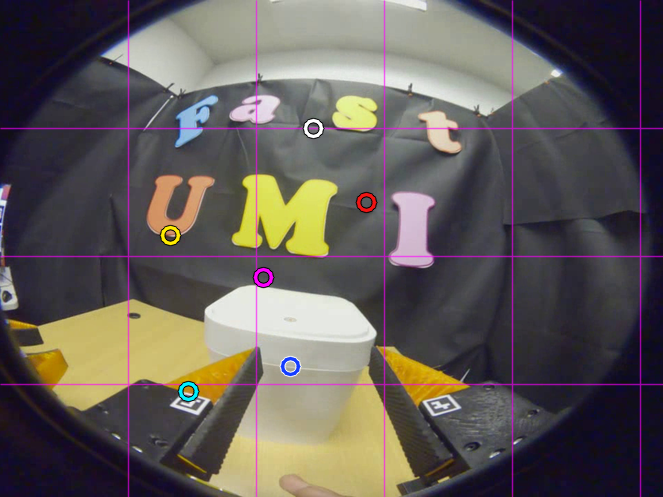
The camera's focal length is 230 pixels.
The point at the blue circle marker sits 19.1 centimetres from the camera.
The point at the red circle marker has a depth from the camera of 77.4 centimetres.
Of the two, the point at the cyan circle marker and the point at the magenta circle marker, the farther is the point at the magenta circle marker.
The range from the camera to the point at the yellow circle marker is 71.3 centimetres.
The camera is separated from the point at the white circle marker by 80.1 centimetres.
